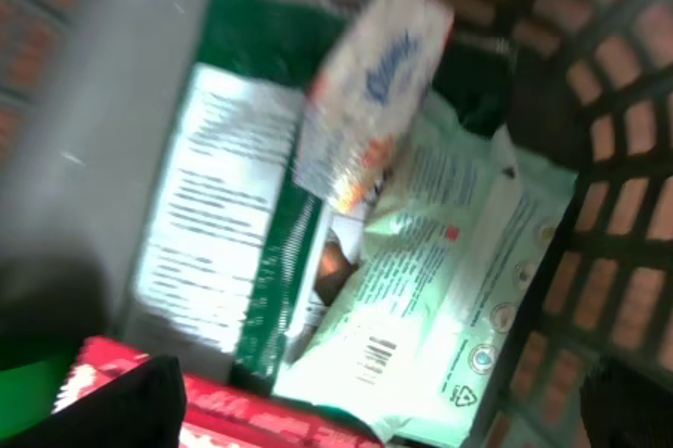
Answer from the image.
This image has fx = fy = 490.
| the pale green wipes packet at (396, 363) fingertip range (centimetres) | 9.6 |
